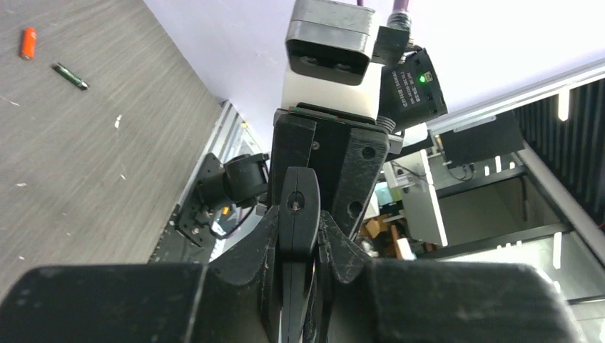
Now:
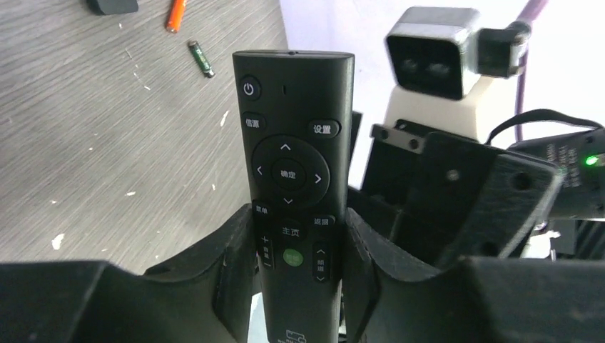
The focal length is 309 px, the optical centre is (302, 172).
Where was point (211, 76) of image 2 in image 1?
[88, 88]
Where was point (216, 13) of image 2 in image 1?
[79, 40]
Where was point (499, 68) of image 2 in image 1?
moved
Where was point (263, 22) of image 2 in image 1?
[143, 40]
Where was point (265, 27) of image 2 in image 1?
[146, 44]
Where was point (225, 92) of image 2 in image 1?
[111, 100]
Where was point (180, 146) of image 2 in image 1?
[69, 146]
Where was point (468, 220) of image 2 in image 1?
moved
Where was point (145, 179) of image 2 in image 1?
[34, 173]
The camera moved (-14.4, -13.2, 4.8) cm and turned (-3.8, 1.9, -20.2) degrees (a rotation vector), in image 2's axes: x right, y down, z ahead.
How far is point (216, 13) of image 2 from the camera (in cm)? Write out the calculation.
Same point in image 1: (79, 40)
Lens distortion: small
Corrected for the turn = (79, 40) rotated by (3.8, -1.9, 20.2) degrees = (121, -64)
Parallax in x = 121 - 216 = -95 px
Pixels from centre = 121 - 302 = -181 px
Depth = (focal length * move right - pixels from centre * move ahead) / parallax = (309 * (-14.4) - (-181) * 4.8) / (-95) = (-4449.6 - (-868.8)) / (-95) = -3580.8 / (-95) = 37.7 cm
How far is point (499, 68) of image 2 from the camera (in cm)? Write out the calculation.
Same point in image 1: it moved, so can't triangulate
Depth: about 14.6 cm
